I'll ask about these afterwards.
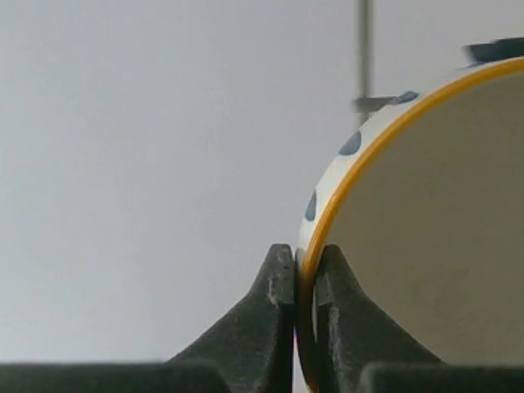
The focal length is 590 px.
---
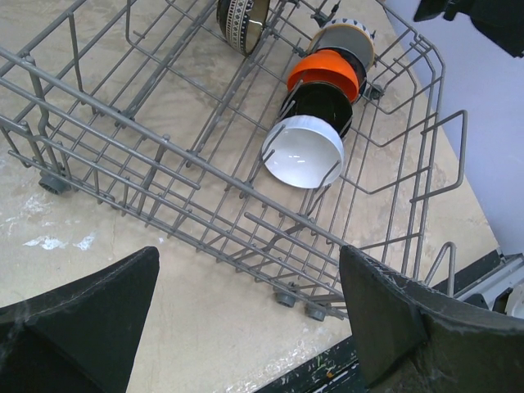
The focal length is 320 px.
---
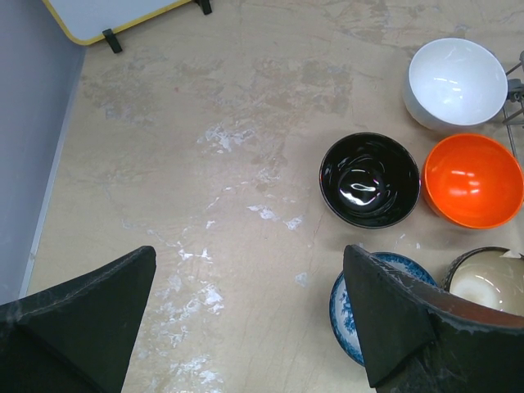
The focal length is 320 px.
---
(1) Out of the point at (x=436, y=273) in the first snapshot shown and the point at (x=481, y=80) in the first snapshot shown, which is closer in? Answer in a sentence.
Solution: Weighing the point at (x=436, y=273) in the first snapshot shown against the point at (x=481, y=80) in the first snapshot shown for camera distance, the nearer is the point at (x=481, y=80) in the first snapshot shown.
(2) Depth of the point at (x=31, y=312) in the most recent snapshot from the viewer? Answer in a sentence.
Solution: Looking through the camera, the point at (x=31, y=312) in the most recent snapshot is about 2.9 in away.
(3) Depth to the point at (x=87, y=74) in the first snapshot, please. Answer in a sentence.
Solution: Looking through the camera, the point at (x=87, y=74) in the first snapshot is about 19.5 in away.
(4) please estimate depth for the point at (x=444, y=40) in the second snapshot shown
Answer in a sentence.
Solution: The distance between the lens and the point at (x=444, y=40) in the second snapshot shown is 30.0 in.
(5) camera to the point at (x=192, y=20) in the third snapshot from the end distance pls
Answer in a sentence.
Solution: The point at (x=192, y=20) in the third snapshot from the end has a depth from the camera of 18.1 in.
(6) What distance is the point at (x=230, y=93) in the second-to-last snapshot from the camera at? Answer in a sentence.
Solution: Relative to the camera, the point at (x=230, y=93) in the second-to-last snapshot sits at a depth of 20.0 in.
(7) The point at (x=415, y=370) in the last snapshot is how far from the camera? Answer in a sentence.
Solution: In camera coordinates, the point at (x=415, y=370) in the last snapshot has a depth of 3.1 in.
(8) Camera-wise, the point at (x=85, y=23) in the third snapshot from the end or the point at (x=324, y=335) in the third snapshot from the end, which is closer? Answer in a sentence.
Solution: Of the point at (x=85, y=23) in the third snapshot from the end and the point at (x=324, y=335) in the third snapshot from the end, the lower depth value goes to the point at (x=324, y=335) in the third snapshot from the end.
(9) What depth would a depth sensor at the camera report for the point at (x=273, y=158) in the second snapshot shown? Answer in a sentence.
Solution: Looking through the camera, the point at (x=273, y=158) in the second snapshot shown is about 19.1 in away.
